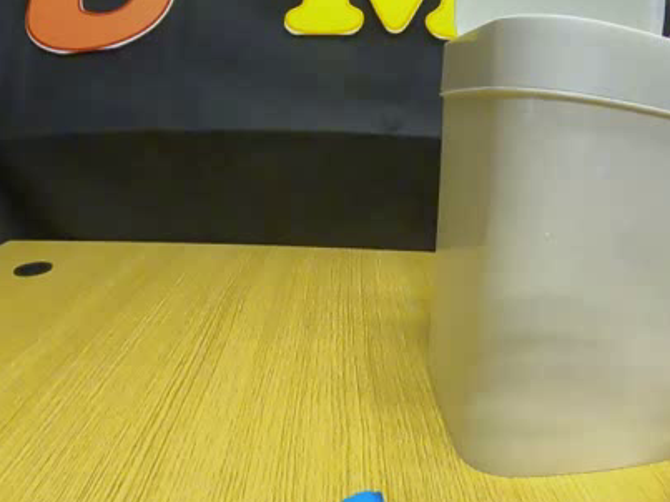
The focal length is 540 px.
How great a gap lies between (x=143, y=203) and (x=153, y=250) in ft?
0.292

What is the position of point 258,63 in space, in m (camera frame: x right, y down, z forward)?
(-0.102, -0.283, 0.661)

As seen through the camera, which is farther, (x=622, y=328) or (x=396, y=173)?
(x=396, y=173)

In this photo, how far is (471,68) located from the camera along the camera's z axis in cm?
25.2

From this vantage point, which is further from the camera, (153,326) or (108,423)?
(153,326)

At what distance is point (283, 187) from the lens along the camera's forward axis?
0.682 m

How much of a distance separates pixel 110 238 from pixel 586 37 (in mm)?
682

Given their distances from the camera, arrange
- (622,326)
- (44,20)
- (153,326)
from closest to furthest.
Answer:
(622,326) → (153,326) → (44,20)

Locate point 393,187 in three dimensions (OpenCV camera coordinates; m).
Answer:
(0.073, -0.094, 0.672)

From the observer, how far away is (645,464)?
0.875 feet

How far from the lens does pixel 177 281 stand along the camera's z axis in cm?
54.9

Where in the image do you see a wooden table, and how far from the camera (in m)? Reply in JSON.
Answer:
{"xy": [55, 399], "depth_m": 0.314}

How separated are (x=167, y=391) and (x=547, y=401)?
0.806 ft

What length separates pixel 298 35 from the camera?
0.655 m

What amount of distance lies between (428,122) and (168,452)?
0.544m

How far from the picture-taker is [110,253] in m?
0.640

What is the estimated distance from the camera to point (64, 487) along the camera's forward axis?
23.3 centimetres

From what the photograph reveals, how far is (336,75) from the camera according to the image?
0.658 m
